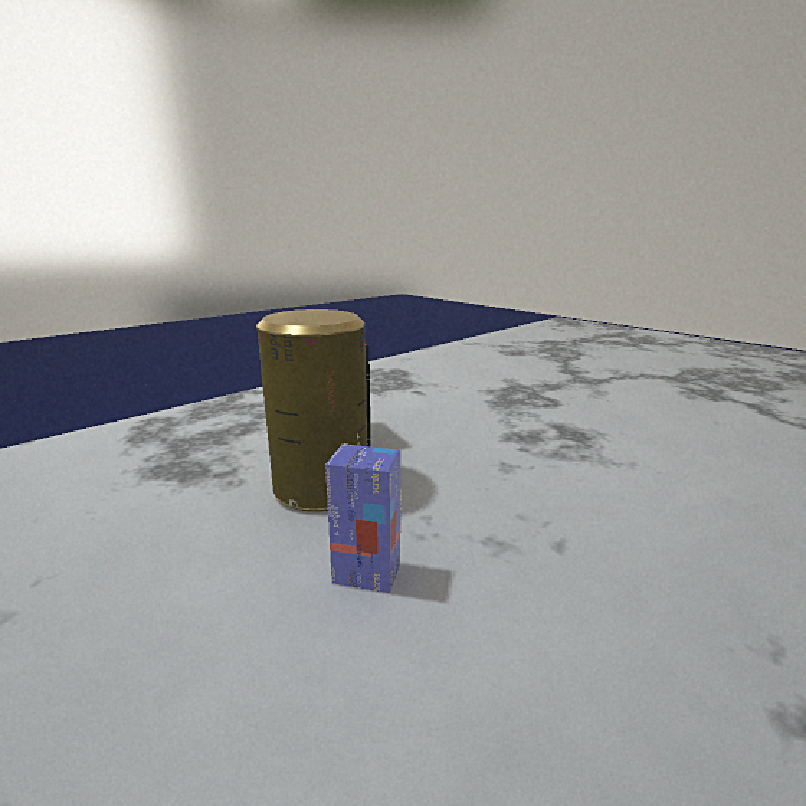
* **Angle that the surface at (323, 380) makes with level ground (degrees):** 90 degrees
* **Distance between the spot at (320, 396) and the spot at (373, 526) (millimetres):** 88 mm
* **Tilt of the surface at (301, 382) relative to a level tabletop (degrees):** 90 degrees
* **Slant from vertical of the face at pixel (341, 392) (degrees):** 0 degrees
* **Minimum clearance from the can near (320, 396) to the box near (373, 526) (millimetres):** 46 mm
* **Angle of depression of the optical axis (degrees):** 20 degrees
